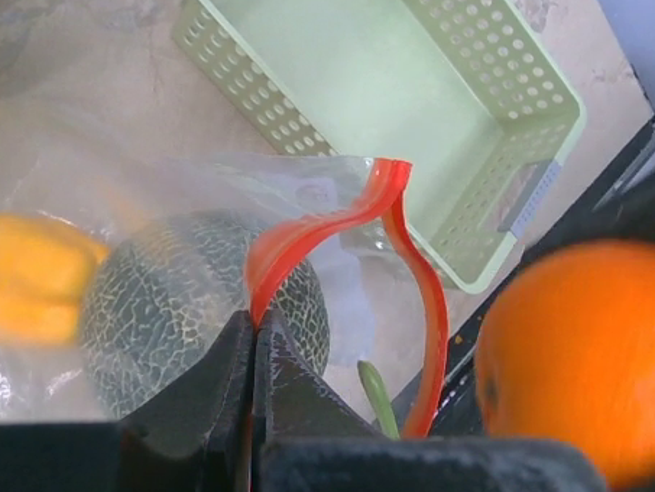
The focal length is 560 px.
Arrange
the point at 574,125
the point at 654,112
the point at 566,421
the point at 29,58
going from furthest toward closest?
the point at 654,112 → the point at 574,125 → the point at 29,58 → the point at 566,421

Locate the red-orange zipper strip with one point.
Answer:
[318,233]

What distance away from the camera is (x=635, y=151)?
658mm

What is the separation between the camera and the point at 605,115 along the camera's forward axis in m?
0.633

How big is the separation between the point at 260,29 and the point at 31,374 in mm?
294

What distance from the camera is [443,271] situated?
403 mm

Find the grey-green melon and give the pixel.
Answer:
[198, 308]

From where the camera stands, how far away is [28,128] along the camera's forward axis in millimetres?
343

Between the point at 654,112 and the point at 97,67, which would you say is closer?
the point at 97,67

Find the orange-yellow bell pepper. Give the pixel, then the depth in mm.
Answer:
(22, 272), 275 mm

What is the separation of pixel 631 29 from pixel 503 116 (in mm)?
273

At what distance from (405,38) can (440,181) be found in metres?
0.130

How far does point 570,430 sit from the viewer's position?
133mm

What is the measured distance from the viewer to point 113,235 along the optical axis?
14.41 inches

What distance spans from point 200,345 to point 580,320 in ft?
0.436

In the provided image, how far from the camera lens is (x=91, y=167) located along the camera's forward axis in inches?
14.23

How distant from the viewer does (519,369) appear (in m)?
0.145

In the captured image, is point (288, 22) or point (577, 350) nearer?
point (577, 350)

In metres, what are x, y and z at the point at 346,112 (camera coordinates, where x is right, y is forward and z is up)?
(0.015, 0.461, 0.110)

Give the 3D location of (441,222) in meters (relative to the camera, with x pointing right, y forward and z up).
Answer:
(0.099, 0.500, 0.021)
